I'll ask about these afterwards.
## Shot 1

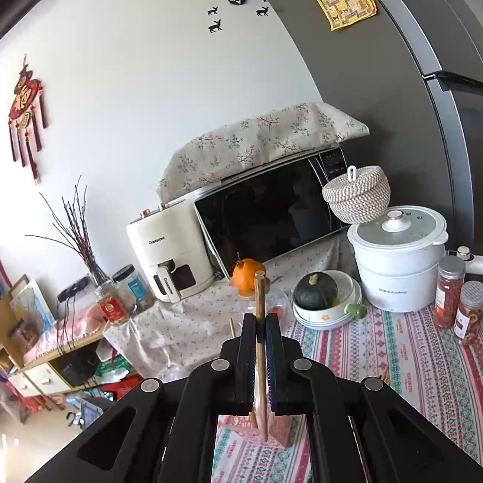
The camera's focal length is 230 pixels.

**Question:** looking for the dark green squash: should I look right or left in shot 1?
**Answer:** Right.

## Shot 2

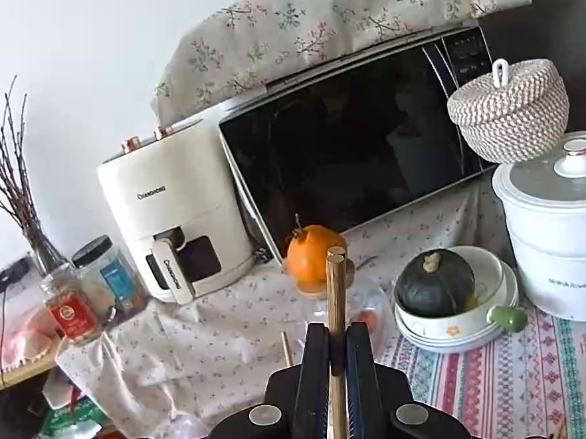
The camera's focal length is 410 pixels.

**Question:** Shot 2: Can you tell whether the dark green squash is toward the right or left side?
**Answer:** Right.

